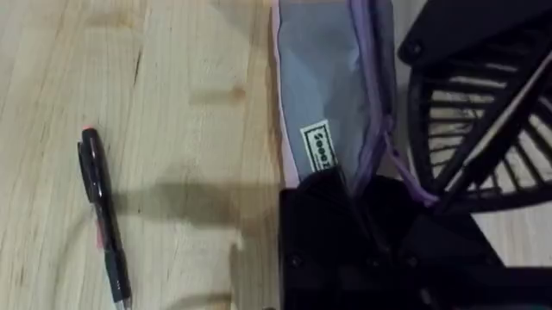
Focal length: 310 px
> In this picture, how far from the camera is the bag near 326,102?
19.2 centimetres
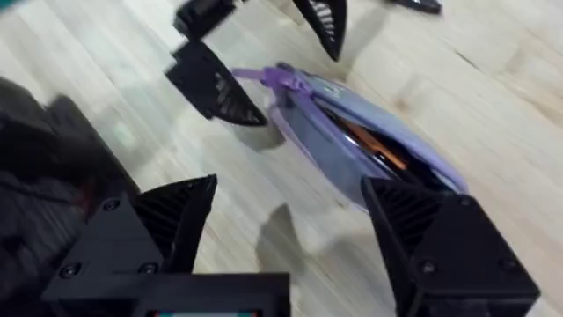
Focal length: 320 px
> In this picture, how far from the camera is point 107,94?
44.6 centimetres
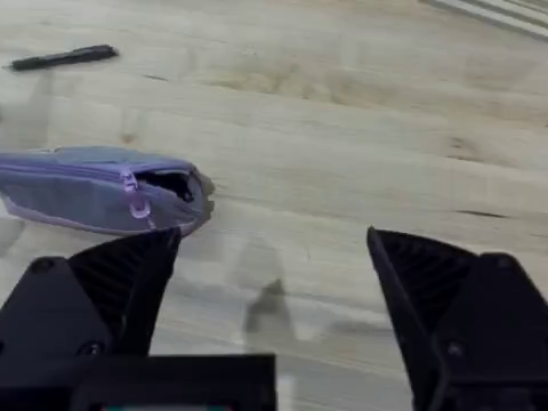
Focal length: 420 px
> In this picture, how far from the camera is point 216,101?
49.8 centimetres
